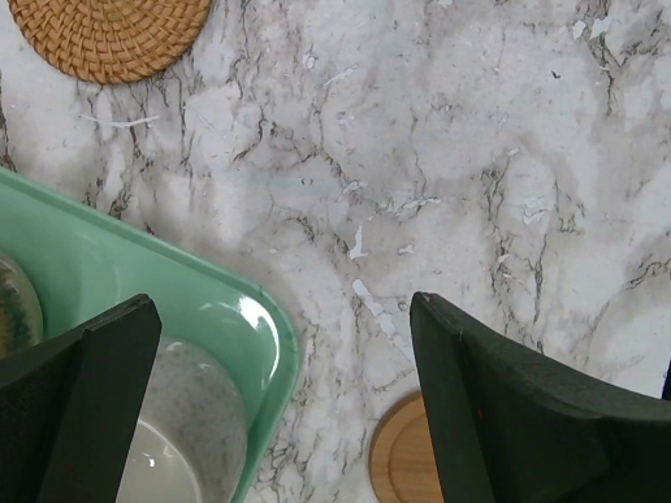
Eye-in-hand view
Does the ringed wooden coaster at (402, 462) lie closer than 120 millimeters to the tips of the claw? no
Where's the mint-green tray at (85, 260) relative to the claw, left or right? left
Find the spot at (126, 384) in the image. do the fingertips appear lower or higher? higher
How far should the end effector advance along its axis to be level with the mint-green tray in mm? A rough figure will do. around 86 millimeters
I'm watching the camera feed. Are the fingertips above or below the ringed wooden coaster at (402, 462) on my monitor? above
